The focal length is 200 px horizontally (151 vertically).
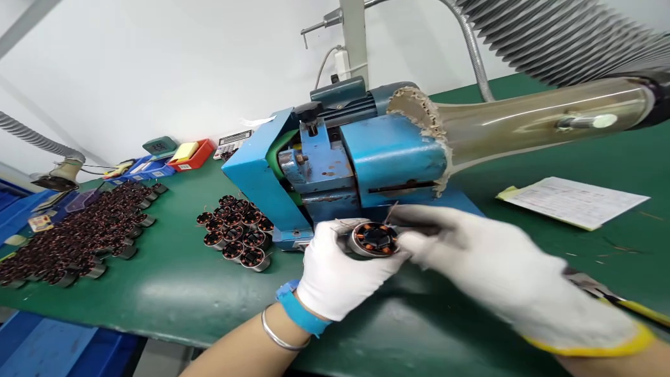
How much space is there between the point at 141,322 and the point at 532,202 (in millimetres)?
664

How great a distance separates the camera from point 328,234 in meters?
0.214

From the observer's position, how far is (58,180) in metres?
0.535

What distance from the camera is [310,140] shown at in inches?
11.73

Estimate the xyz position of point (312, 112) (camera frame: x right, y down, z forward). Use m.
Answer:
(-0.033, -0.141, 0.297)

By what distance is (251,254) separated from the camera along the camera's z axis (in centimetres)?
31.1

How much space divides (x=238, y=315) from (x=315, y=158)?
0.332 m

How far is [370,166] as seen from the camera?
22.1 centimetres

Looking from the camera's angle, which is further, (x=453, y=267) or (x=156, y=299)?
(x=156, y=299)

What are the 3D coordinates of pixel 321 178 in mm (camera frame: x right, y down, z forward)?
(-16, -15, 235)

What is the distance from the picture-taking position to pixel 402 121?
10.89 inches

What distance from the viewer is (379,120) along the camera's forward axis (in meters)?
0.296

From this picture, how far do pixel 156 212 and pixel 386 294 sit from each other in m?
0.685

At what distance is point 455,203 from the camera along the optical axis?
0.334 m

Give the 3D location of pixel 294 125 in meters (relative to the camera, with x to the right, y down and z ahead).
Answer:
(-0.065, -0.133, 0.329)

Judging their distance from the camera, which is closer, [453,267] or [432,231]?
[453,267]

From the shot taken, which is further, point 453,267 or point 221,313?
point 221,313

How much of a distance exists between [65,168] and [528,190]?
1469mm

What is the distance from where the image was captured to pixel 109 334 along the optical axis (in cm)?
28.3

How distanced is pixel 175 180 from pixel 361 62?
780mm

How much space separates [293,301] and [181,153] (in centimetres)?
80.9
